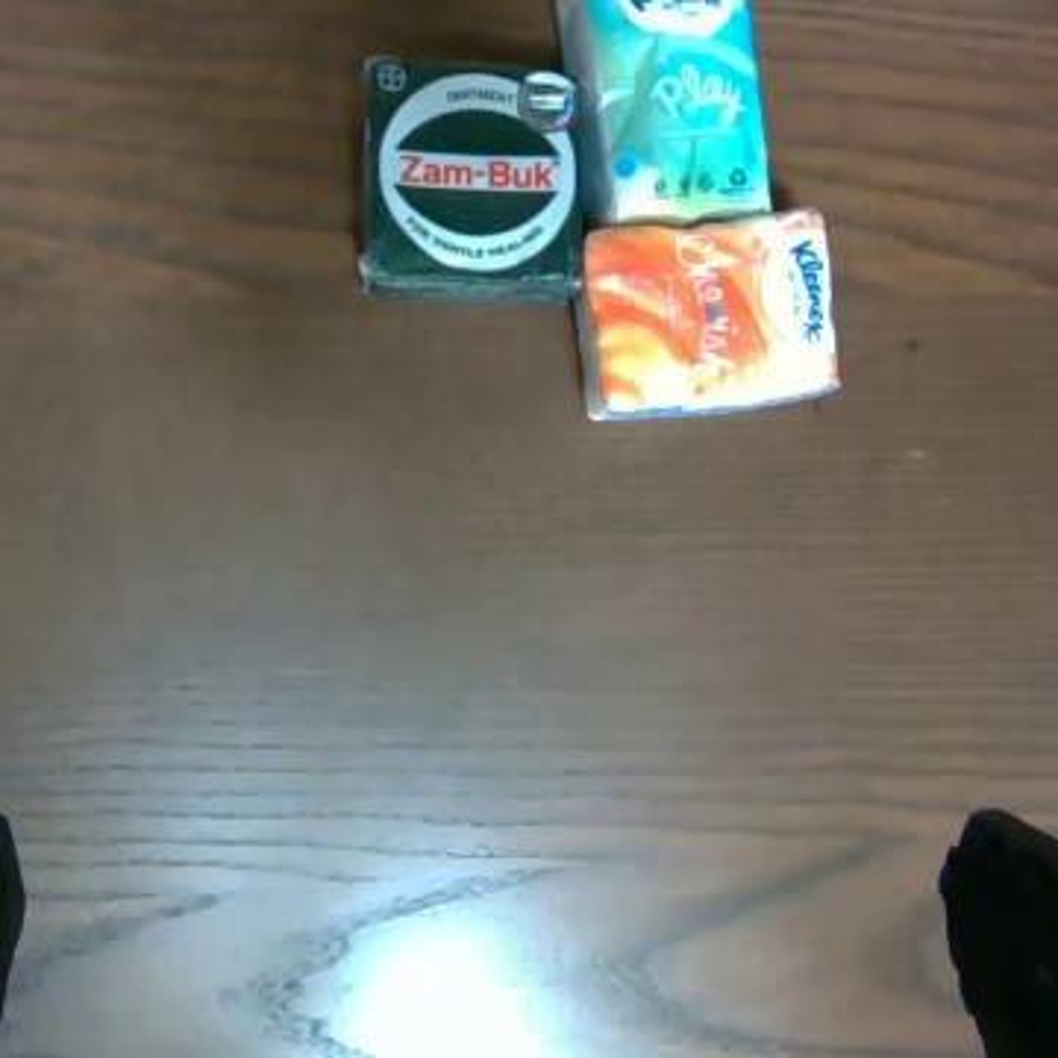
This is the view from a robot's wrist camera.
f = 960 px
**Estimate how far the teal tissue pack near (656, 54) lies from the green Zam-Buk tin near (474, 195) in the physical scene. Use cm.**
About 6.5 cm.

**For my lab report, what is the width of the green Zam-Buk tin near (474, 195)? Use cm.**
I'd estimate 5.9 cm.

